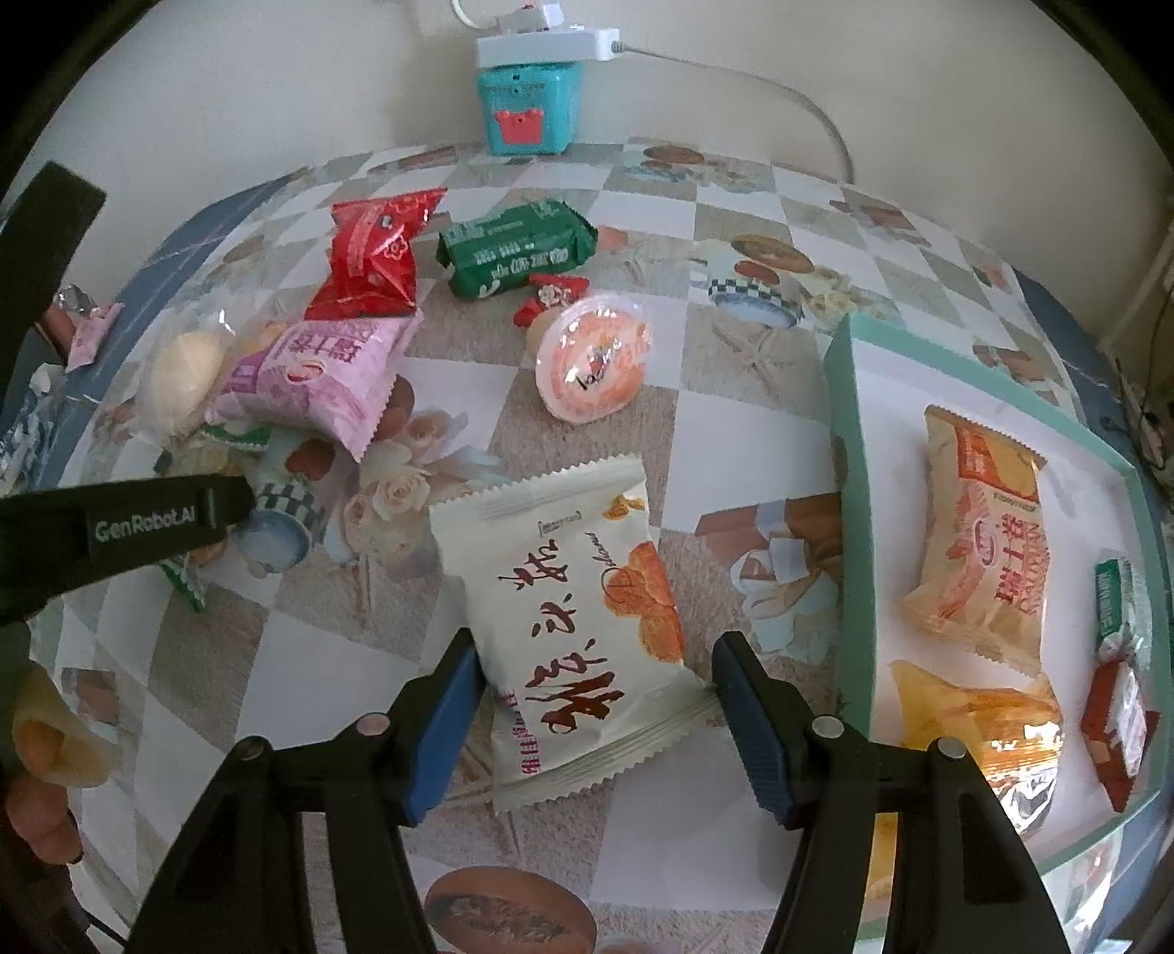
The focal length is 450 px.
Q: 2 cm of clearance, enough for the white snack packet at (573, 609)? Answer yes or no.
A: No.
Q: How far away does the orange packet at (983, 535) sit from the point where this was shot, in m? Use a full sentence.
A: In this image, the depth of the orange packet at (983, 535) is roughly 0.111 m.
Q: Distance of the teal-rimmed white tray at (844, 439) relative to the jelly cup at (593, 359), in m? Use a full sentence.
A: The distance separating the jelly cup at (593, 359) and the teal-rimmed white tray at (844, 439) is roughly 0.099 m.
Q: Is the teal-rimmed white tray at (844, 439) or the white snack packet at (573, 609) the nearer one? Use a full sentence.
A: Depth-wise, of the teal-rimmed white tray at (844, 439) and the white snack packet at (573, 609), the nearer is the white snack packet.
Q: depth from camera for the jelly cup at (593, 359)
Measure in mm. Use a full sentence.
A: From where the picture was taken, the jelly cup at (593, 359) is about 150 mm away.
